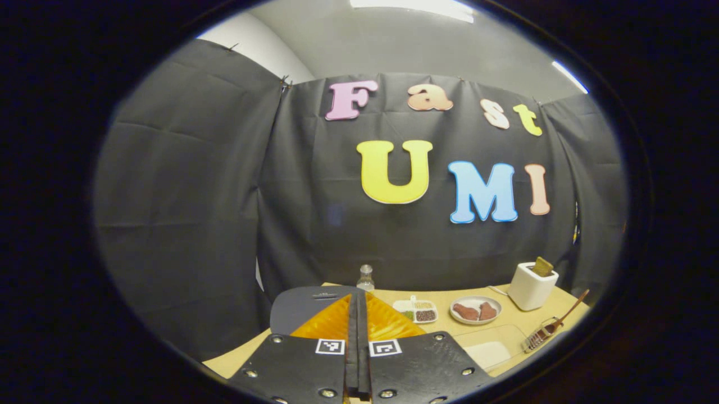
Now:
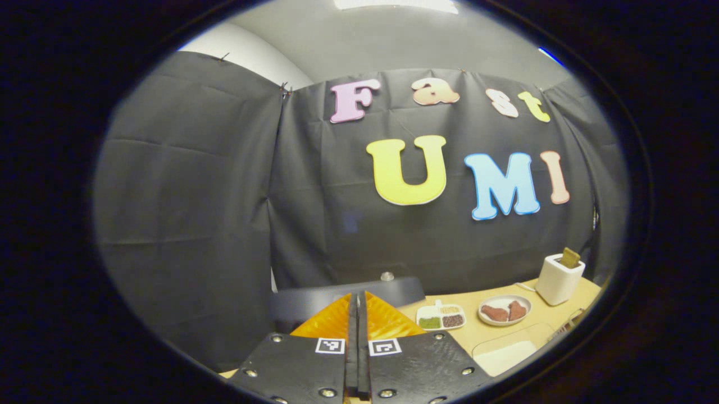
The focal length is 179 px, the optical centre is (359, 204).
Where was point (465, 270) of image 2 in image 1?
[440, 268]
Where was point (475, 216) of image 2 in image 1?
[453, 220]
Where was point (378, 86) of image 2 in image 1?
[376, 87]
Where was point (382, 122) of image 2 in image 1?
[375, 123]
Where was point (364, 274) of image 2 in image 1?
[345, 266]
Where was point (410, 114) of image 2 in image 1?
[403, 118]
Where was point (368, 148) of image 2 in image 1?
[359, 147]
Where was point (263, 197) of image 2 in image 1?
[253, 186]
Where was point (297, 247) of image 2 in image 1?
[283, 236]
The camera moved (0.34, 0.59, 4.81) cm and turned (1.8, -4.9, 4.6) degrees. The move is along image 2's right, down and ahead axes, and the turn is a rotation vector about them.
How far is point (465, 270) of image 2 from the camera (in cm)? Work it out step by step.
Match in image 1: (440, 268)
Lens distortion: too large to triangulate
Depth by eye ~ 62.1 cm
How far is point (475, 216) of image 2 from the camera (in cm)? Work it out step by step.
Match in image 1: (453, 220)
Lens distortion: too large to triangulate
Depth by eye ~ 63.0 cm
